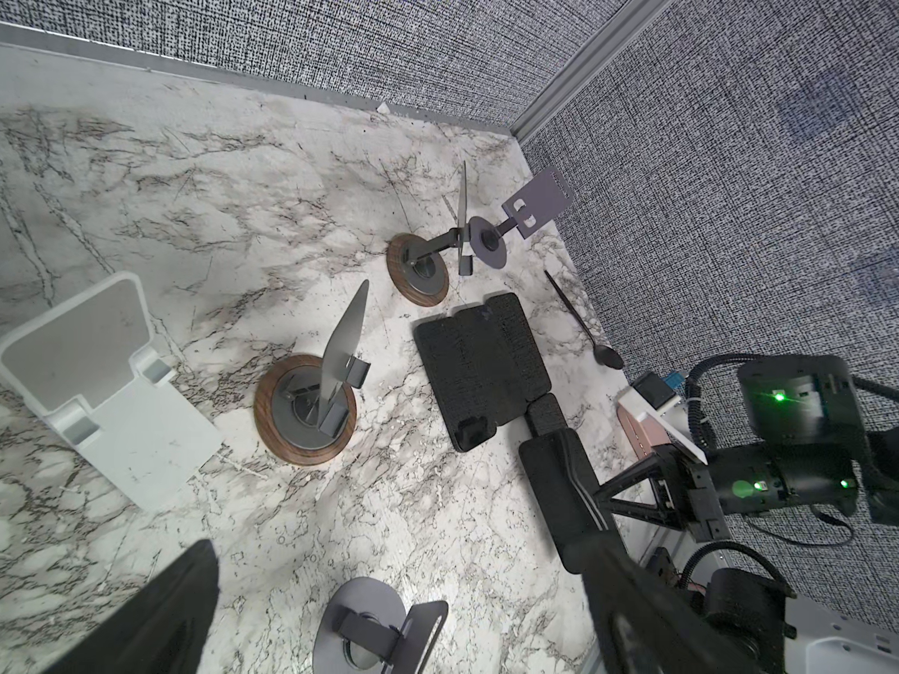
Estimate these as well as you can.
1. My fingers vs the marble at (37, 172): how far apart, left to right (mm)? Answer in a sentence.
Laterally, the marble at (37, 172) lies away from the gripper tips by 270 mm left.
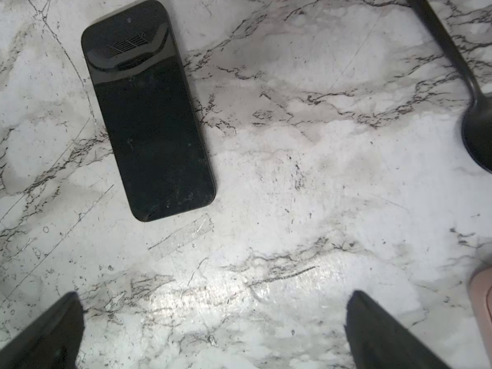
2. My fingers vs the slim black phone at (130, 48): how far apart, left to right (mm)? Answer in a sentence.
Laterally, the slim black phone at (130, 48) lies away from the gripper tips by 58 mm left.
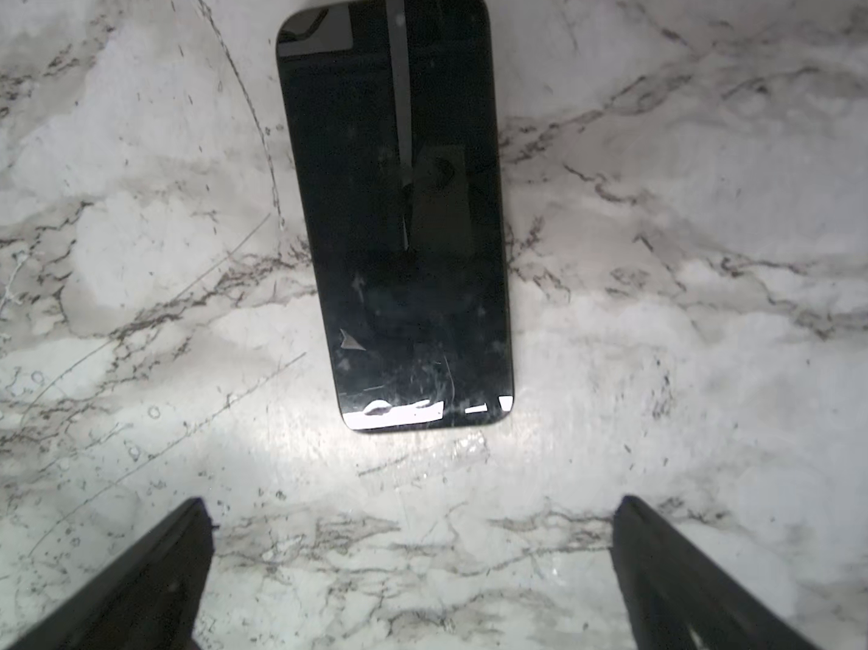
3. My fingers vs the slim black phone at (383, 64): how far apart, left to right (mm)? Answer in a sentence.
Laterally, the slim black phone at (383, 64) lies away from the gripper tips by 6 mm left.
